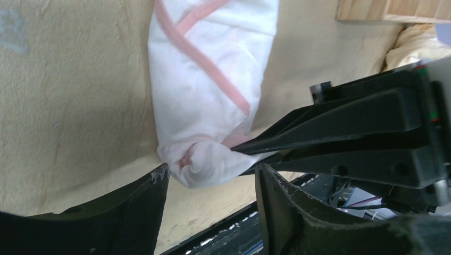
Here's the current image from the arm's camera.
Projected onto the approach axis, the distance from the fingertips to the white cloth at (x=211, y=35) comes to 7 cm.
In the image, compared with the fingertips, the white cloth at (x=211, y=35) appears higher.
